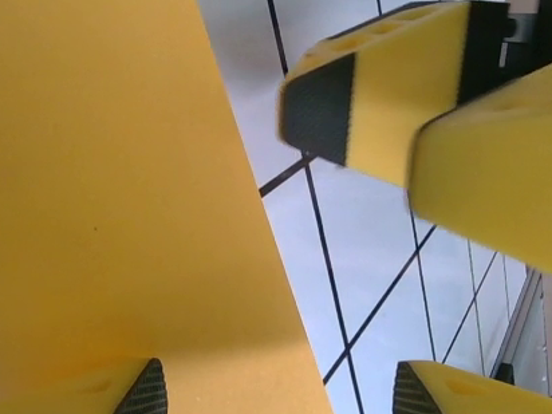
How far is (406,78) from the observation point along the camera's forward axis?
0.447 feet

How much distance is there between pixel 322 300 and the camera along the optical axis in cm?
24.3

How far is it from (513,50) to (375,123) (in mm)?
56

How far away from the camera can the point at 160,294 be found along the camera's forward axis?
97mm

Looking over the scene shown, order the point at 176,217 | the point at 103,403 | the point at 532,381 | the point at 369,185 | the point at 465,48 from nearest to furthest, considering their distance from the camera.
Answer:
the point at 103,403 < the point at 176,217 < the point at 465,48 < the point at 369,185 < the point at 532,381

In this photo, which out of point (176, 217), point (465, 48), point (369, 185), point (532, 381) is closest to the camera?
point (176, 217)

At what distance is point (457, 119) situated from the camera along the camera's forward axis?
3.17 inches

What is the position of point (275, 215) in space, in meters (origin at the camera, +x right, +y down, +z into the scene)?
(0.000, 0.003, 0.211)

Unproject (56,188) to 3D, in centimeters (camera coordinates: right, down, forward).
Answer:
(-3.6, -0.3, 8.7)

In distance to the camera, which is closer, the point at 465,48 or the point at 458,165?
the point at 458,165

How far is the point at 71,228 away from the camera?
8.9 cm

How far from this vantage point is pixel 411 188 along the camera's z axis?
85mm

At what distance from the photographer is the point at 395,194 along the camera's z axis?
0.306 metres

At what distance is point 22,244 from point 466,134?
73mm

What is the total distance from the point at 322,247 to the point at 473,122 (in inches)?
6.55

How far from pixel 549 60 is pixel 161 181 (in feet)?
0.379

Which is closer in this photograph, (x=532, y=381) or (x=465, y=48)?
(x=465, y=48)

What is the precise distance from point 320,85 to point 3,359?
88 mm

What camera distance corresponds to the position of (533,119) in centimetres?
7.4

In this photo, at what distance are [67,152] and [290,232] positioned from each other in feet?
0.464

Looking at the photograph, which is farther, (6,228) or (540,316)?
(540,316)

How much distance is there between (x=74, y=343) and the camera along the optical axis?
9.5 cm

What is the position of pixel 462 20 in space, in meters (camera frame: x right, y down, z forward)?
(0.050, -0.050, 0.139)
